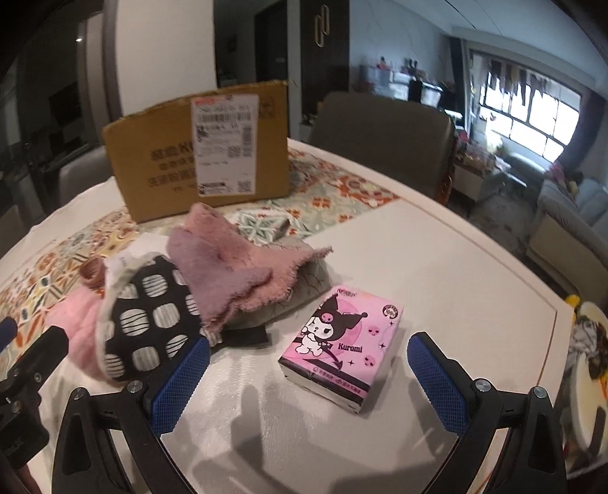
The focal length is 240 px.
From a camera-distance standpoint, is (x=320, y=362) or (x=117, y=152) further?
(x=117, y=152)

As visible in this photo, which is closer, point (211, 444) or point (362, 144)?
point (211, 444)

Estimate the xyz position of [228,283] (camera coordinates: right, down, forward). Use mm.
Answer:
(-48, 23, 146)

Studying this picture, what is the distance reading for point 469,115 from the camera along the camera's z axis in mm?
3140

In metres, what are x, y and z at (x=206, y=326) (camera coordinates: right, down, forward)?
(-0.059, 0.047, 0.129)

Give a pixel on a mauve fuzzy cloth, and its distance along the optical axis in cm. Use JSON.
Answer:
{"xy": [227, 264], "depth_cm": 17.0}

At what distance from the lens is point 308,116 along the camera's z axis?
2.35 meters

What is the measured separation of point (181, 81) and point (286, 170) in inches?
51.62

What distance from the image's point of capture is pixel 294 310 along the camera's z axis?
0.571ft

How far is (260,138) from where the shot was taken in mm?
256

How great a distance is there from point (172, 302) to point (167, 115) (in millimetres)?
205

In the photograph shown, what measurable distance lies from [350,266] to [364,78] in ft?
10.22

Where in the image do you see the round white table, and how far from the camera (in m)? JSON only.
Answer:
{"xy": [441, 269], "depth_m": 0.205}

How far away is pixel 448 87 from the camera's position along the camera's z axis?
301.7cm

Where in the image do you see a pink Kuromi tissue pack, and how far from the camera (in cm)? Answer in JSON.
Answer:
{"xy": [343, 346], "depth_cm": 12.2}

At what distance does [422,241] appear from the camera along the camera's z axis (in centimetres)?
23.8

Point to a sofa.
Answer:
(572, 226)

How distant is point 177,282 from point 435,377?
0.16 meters

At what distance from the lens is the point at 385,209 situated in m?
0.29

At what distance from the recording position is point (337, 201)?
300mm

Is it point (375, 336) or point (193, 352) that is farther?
point (375, 336)
